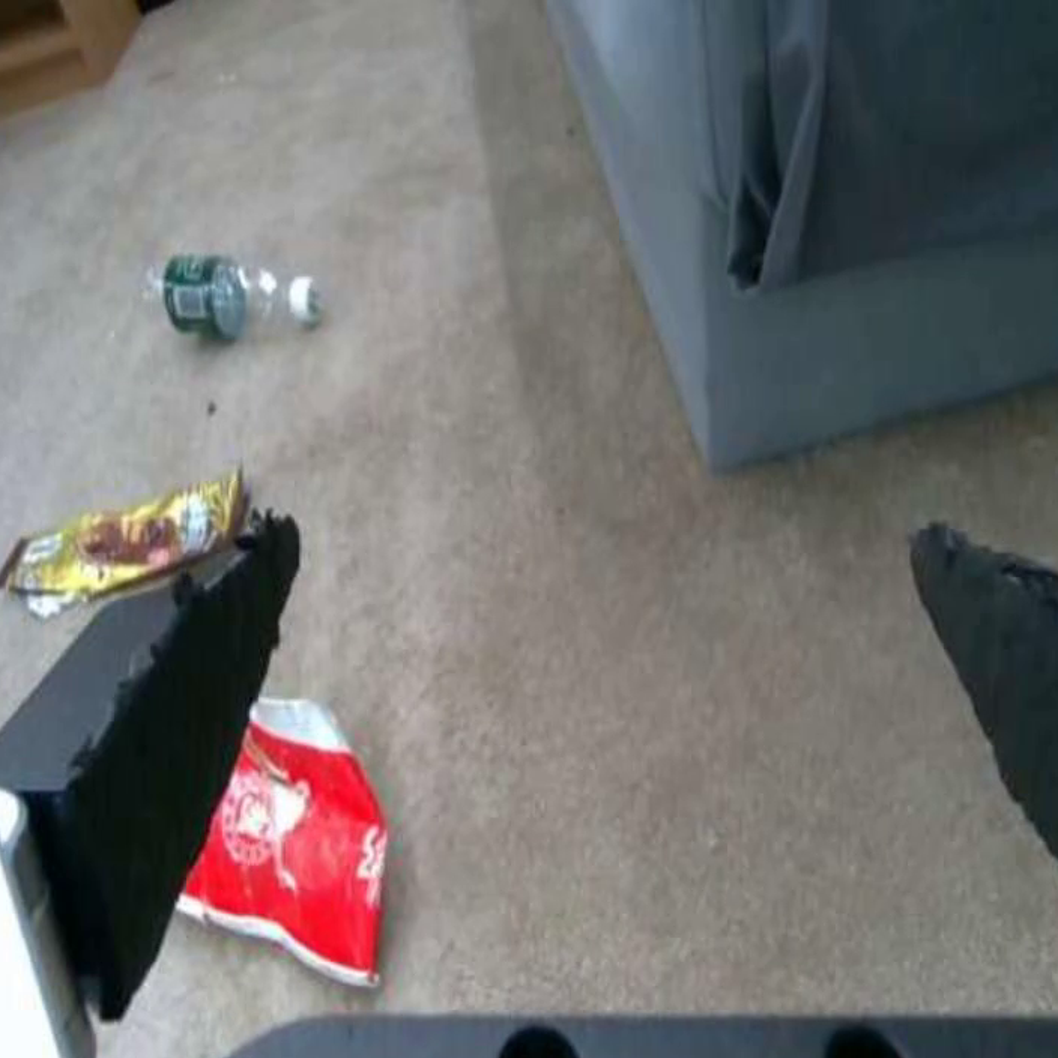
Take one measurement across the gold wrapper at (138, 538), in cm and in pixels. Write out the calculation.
Physical span ≈ 21.1 cm
Opposite edges: (0, 587), (244, 502)
Span in the image = √((244 − 0)² + (587 − 502)²) = 258 px
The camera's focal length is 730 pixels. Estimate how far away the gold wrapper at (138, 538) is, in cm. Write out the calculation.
Depth = focal length × physical span ÷ span in the image = 730 × 21.1 ÷ 258 = 59.7 cm
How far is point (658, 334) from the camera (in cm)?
59.7
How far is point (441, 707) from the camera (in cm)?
46.5
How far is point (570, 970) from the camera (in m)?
0.366
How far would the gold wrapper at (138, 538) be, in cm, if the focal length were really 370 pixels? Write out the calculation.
Depth = focal length × physical span ÷ span in the image = 370 × 21.1 ÷ 258 = 30.3 cm
